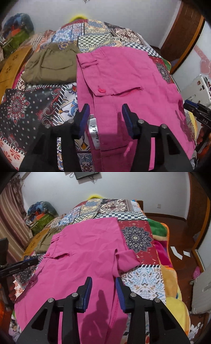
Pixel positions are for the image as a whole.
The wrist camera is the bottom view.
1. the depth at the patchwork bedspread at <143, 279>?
approximately 0.165 meters
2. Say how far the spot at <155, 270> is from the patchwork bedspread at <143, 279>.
approximately 0.043 meters
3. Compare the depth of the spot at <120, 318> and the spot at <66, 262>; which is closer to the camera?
the spot at <120, 318>
